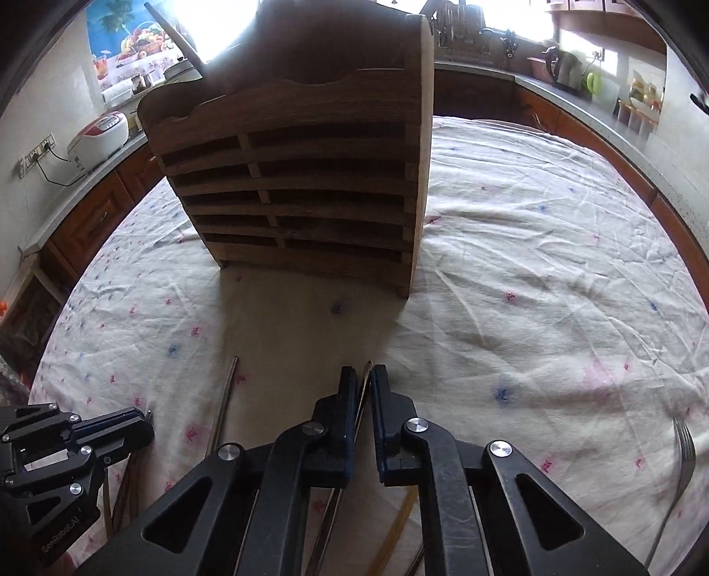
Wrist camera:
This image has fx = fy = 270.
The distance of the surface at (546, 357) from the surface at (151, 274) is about 30.3 centimetres.
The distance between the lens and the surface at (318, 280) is 16.6 centimetres.
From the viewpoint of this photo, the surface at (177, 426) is 11.6 centimetres away.
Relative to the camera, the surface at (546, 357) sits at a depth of 12.2 centimetres.
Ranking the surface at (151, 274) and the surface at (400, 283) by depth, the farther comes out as the surface at (151, 274).
